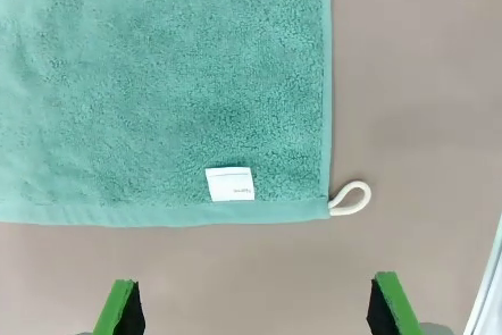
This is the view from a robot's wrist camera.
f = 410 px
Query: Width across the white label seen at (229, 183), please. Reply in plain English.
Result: The width of the white label seen at (229, 183) is 32 millimetres.
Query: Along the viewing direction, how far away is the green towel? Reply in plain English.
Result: The z-distance from the camera to the green towel is 257 millimetres.
